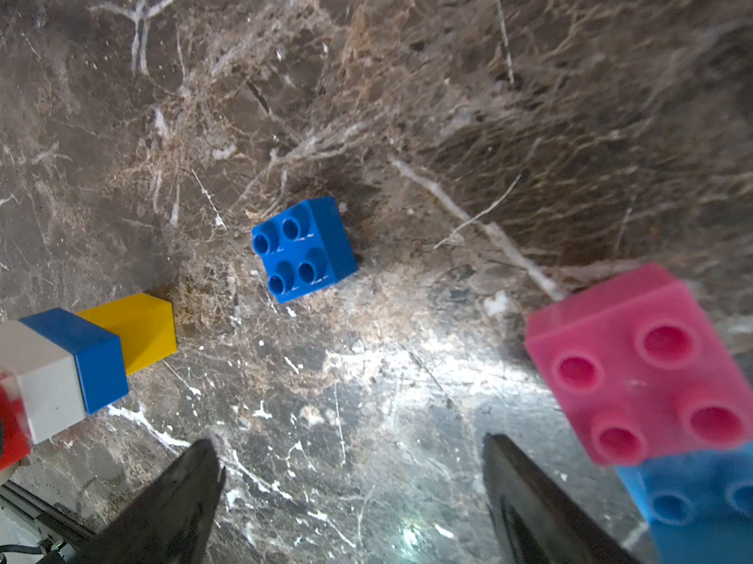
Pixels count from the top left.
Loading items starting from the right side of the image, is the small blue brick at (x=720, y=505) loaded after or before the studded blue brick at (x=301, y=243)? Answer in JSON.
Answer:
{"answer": "before"}
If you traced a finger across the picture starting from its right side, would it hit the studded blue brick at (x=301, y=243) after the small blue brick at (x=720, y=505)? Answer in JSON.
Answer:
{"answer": "yes"}
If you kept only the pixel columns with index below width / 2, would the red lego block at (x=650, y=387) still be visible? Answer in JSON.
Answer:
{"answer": "no"}
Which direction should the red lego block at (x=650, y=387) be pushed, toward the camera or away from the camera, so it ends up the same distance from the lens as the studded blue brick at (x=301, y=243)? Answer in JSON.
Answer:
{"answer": "away from the camera"}
